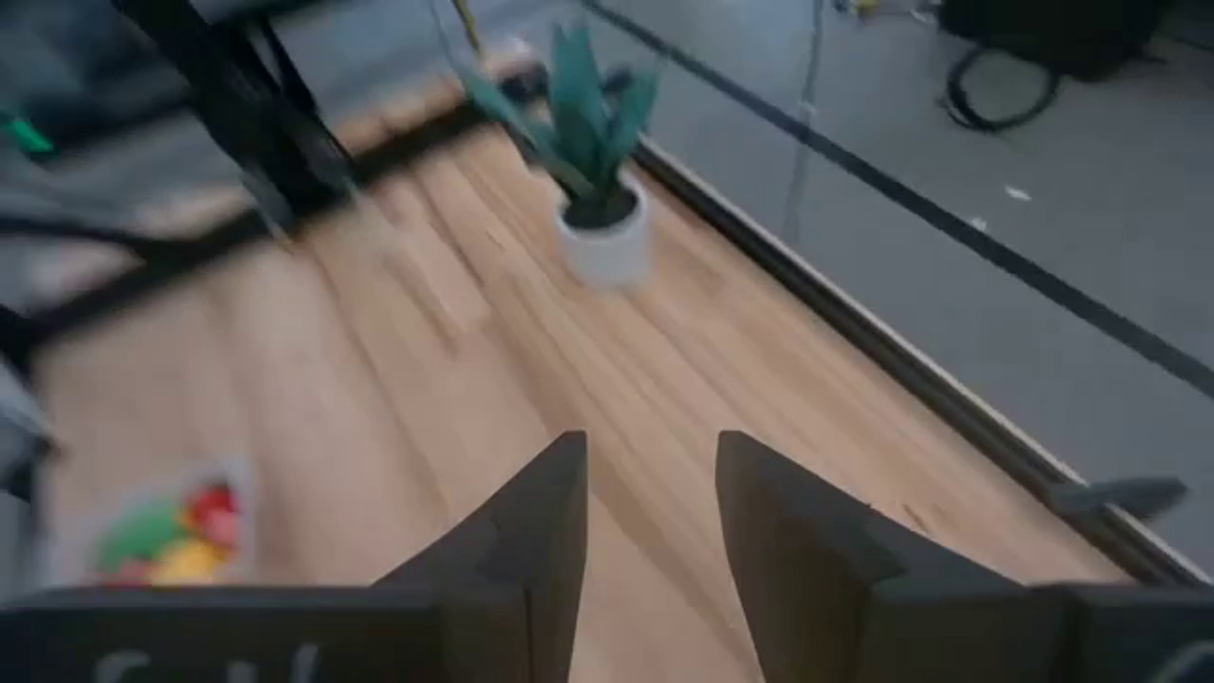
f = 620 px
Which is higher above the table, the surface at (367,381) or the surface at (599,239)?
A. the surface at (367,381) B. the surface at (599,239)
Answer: B. the surface at (599,239)
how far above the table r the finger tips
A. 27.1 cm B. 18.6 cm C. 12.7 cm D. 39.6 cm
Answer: D. 39.6 cm
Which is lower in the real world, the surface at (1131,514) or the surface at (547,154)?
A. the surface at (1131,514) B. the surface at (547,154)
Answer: A. the surface at (1131,514)
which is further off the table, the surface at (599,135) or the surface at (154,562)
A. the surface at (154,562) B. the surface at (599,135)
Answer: B. the surface at (599,135)
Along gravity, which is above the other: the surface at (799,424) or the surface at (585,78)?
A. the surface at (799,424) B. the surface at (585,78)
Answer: B. the surface at (585,78)
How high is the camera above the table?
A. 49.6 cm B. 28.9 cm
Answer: A. 49.6 cm
